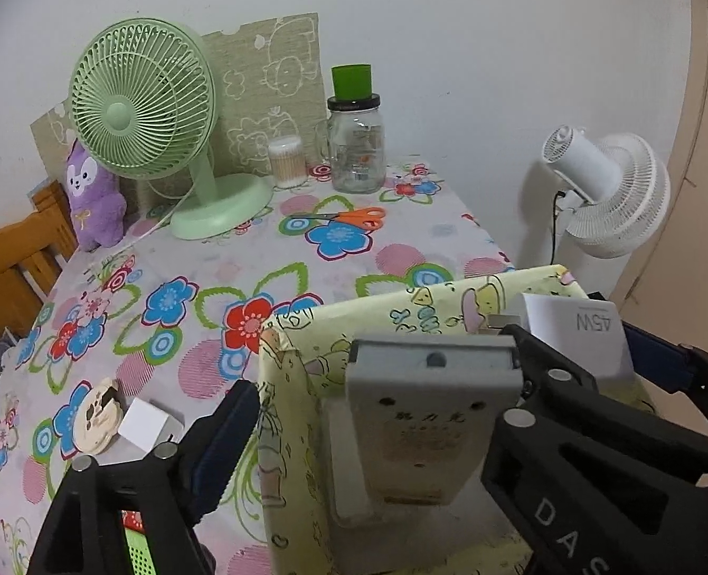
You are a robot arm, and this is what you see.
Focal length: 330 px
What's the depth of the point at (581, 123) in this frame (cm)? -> Approximately 55.6 cm.
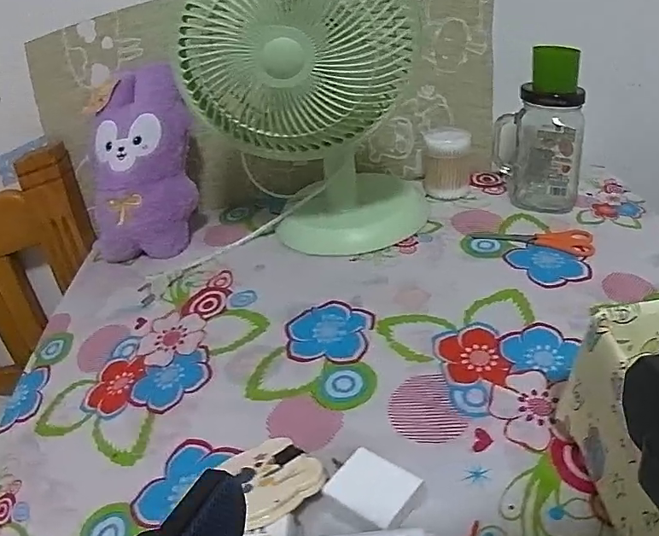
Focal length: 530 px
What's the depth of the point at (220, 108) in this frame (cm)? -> Approximately 43.6 cm.
